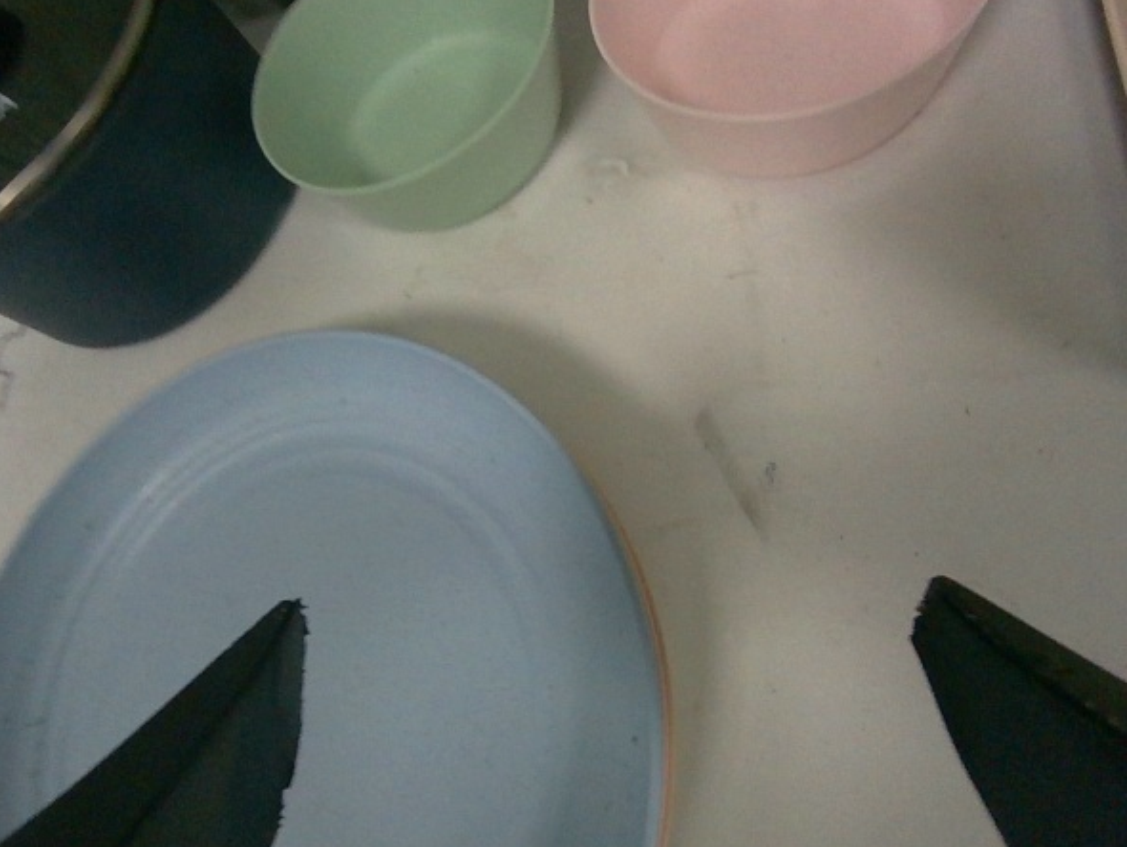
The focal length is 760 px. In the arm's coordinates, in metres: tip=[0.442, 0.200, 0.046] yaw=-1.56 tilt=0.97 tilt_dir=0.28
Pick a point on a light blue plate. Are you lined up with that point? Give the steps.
Light blue plate: pixel (352, 473)
Going straight down, the gripper lands at: (706, 681)
Offset right in the picture ≈ -0.111 m
Offset up in the picture ≈ 0.069 m
Picture right, in the arm's axes = (cos(yaw), sin(yaw)) = (cos(-1.56), sin(-1.56)) = (0.011, -1.000)
Picture up, in the arm's axes = (-sin(yaw), cos(yaw)) = (1.000, 0.011)
Move = offset right · picture right + offset up · picture up = -0.111 · (0.011, -1.000) + 0.069 · (1.000, 0.011) = (0.068, 0.112) m
New position = tip + move = (0.442, 0.200) + (0.068, 0.112) = (0.510, 0.312) m
Length of the move = √(0.068² + 0.112²) = 0.131 m
Lined up (within 0.02 m)? 0.131 ≥ 0.02, so no
